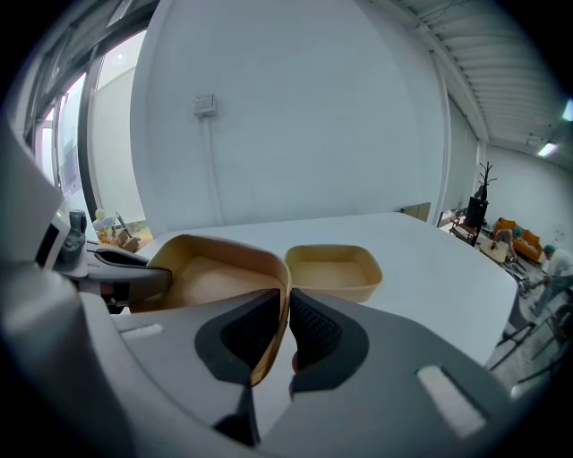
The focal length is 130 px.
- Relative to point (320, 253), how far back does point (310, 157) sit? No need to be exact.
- 27 centimeters
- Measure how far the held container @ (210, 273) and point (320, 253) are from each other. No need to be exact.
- 21 centimeters
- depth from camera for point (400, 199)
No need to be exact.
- 73 centimeters
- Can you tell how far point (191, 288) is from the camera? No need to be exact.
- 14 centimeters
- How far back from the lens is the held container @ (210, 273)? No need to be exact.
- 15 centimeters
